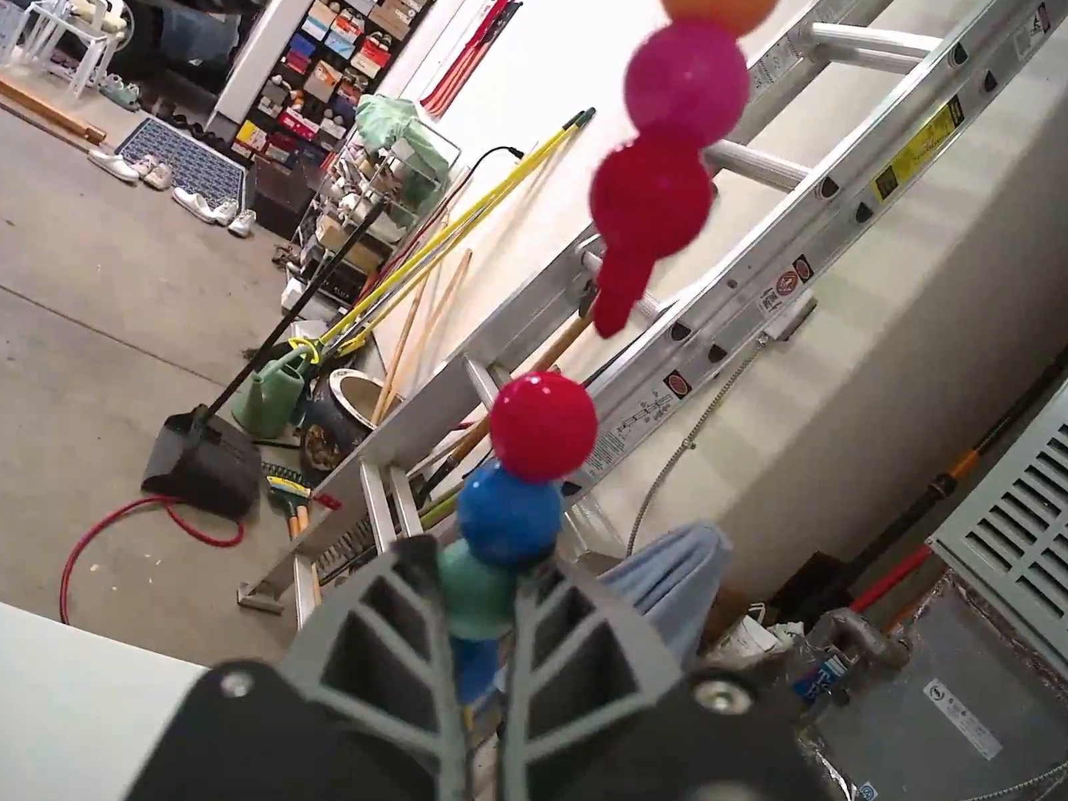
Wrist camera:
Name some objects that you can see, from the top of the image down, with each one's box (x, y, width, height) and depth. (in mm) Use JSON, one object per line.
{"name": "blue cloth", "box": [160, 11, 79, 52], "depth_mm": 4954}
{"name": "green watering can", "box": [231, 349, 77, 89], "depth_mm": 2064}
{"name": "black white pot", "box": [301, 369, 82, 107], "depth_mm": 1958}
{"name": "black dustpan", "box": [142, 410, 121, 111], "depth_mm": 1721}
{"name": "blue cloth", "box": [602, 523, 130, 144], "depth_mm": 868}

